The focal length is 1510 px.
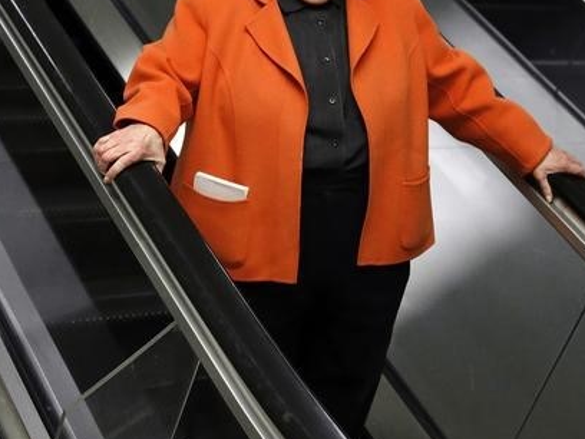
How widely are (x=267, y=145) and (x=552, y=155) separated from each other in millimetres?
606

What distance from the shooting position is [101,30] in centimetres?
428

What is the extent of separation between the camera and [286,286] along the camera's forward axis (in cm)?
265

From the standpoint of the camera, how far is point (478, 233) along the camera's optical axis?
3870mm

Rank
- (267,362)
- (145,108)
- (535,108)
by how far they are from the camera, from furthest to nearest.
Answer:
(535,108) → (145,108) → (267,362)

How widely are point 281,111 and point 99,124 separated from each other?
310 millimetres

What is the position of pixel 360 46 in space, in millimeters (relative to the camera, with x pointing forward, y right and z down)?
(2619, 119, -301)

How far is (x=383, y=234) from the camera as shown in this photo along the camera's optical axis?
8.72 ft

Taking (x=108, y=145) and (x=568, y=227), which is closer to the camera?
(x=108, y=145)

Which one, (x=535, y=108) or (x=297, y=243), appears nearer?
(x=297, y=243)

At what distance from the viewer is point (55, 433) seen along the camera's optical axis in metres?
2.49

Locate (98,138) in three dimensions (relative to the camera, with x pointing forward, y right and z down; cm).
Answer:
(246, -32, -13)

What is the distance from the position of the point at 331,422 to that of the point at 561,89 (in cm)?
267

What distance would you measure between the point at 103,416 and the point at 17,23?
0.92 meters

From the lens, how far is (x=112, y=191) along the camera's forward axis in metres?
2.40

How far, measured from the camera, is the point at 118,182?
2382mm

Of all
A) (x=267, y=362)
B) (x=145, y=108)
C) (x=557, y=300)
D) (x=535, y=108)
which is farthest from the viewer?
(x=535, y=108)

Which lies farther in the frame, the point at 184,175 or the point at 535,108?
the point at 535,108

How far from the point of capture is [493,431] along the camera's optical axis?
11.0ft

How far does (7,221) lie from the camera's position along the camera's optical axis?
2814 millimetres

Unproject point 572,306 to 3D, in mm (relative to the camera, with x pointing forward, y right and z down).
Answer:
(3323, 617, 191)

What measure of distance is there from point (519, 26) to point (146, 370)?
2805 mm

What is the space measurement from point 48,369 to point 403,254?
25.9 inches
